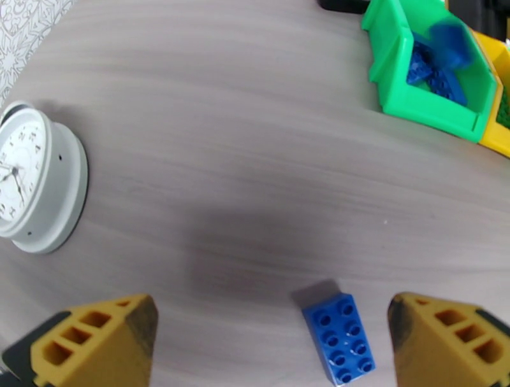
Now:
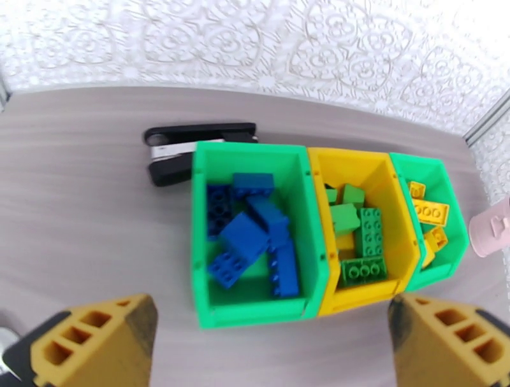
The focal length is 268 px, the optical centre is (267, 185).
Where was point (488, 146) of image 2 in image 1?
out of view
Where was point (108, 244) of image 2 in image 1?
[268, 34]
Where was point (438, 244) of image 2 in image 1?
out of view
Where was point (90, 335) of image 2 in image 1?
on the gripper
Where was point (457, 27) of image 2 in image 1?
out of view
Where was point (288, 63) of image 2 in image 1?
out of view
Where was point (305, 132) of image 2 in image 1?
hidden
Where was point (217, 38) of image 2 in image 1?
out of view
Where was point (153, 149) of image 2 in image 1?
out of view
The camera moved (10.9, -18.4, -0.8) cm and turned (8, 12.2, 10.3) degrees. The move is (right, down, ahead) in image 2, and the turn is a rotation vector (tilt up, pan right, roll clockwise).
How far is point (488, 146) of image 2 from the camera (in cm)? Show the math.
In image 1: out of view, so can't triangulate
Depth ≈ 52.5 cm
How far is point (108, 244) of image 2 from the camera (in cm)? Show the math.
In image 1: (268, 34)
Lens distortion: too large to triangulate
Depth ≈ 26.1 cm
